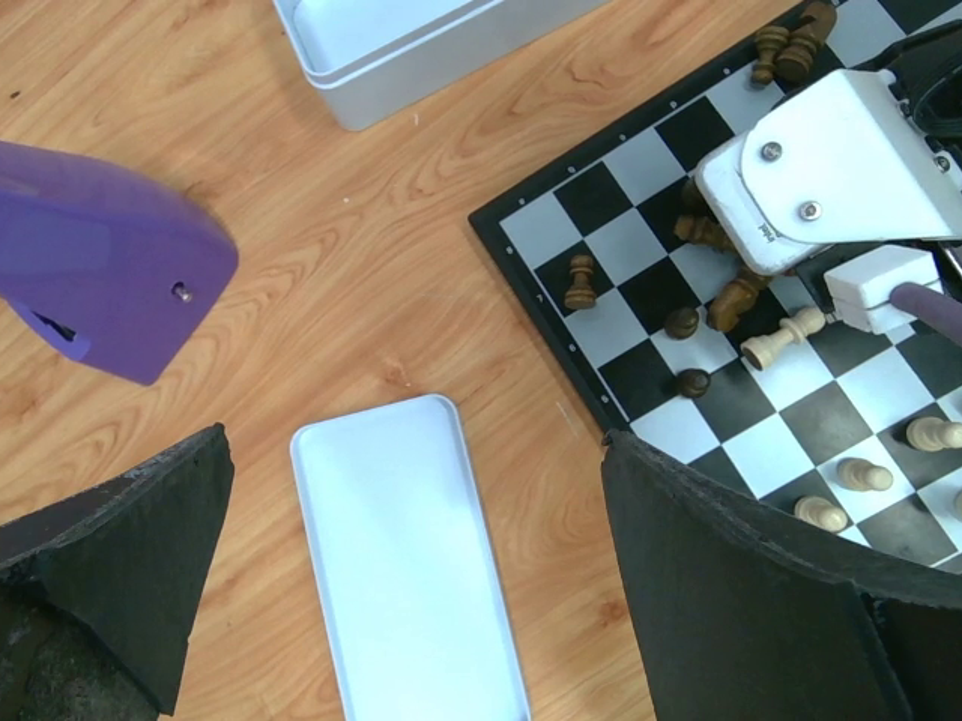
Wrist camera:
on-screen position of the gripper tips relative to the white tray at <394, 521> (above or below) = Above
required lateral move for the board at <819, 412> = Right
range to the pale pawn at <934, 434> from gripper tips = 11 inches
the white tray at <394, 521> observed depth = 14 inches
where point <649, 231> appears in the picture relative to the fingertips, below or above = Above
